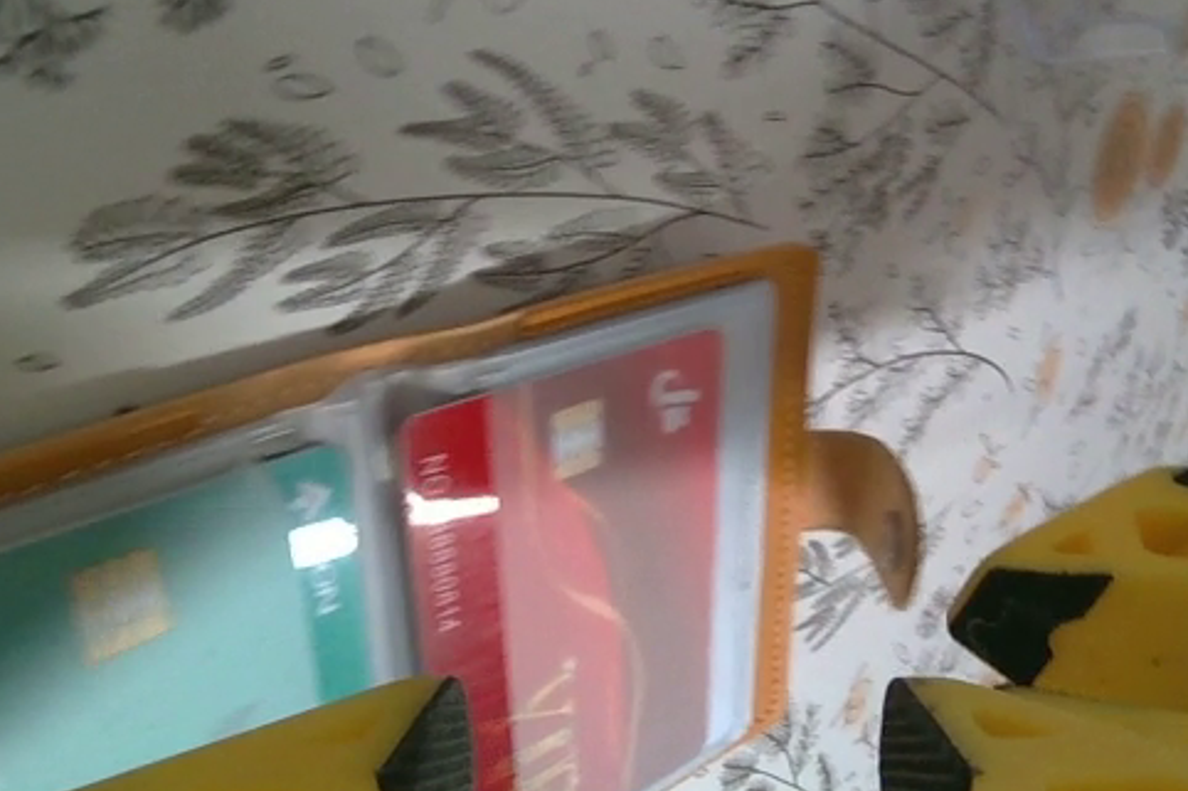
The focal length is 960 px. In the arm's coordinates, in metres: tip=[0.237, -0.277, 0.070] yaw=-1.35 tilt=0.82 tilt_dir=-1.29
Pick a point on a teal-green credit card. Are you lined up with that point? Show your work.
Teal-green credit card: pixel (45, 666)
Where the gripper would land if lowered vertically: (417, 548)
Error right in the picture ≈ -0.041 m
Error up in the picture ≈ 0.005 m, after correcting for the viewing angle (in raw pixels, the point is below the landing spot)
Picture right, in the arm's axes = (cos(yaw), sin(yaw)) = (cos(-1.35), sin(-1.35)) = (0.219, -0.976)
Picture up, in the arm's axes = (-sin(yaw), cos(yaw)) = (0.976, 0.219)
Move = error right × picture right + error up × picture up = -0.041 × (0.219, -0.976) + 0.005 × (0.976, 0.219) = (-0.004, 0.041) m
Goal = tip + move = (0.237, -0.277) + (-0.004, 0.041) = (0.233, -0.236) m
Distance to move = √((-0.004)² + 0.041²) = 0.041 m
Lined up (within 0.02 m)? 0.041 ≥ 0.02, so no
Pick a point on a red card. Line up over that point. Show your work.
Red card: pixel (560, 494)
Where the gripper would land if lowered vertically: (417, 548)
Error right in the picture ≈ 0.023 m
Error up in the picture ≈ -0.001 m
Picture right, in the arm's axes = (cos(yaw), sin(yaw)) = (cos(-1.35), sin(-1.35)) = (0.219, -0.976)
Picture up, in the arm's axes = (-sin(yaw), cos(yaw)) = (0.976, 0.219)
Move = error right × picture right + error up × picture up = 0.023 × (0.219, -0.976) + (-0.001) × (0.976, 0.219) = (0.004, -0.023) m
Goal = tip + move = (0.237, -0.277) + (0.004, -0.023) = (0.241, -0.300) m
Distance to move = √(0.004² + (-0.023)²) = 0.023 m
Lined up before moving (within 0.02 m)? 0.023 ≥ 0.02, so no
